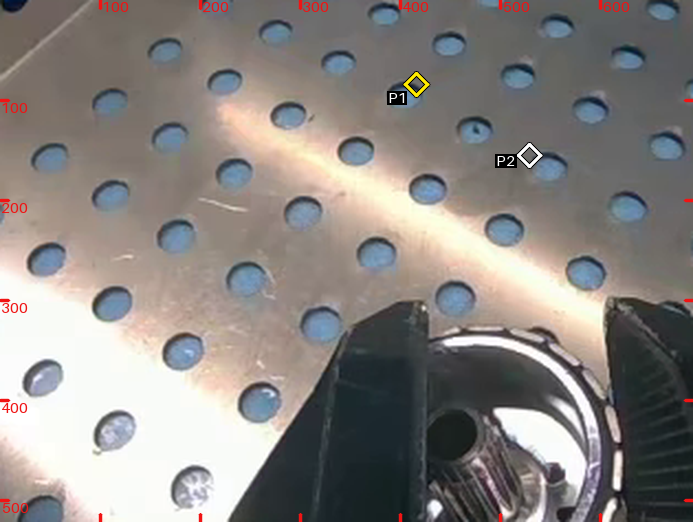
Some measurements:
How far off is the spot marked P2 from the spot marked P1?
1.1 in
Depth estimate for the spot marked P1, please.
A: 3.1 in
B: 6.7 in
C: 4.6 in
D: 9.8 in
B
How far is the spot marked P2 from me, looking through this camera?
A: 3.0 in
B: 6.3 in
B
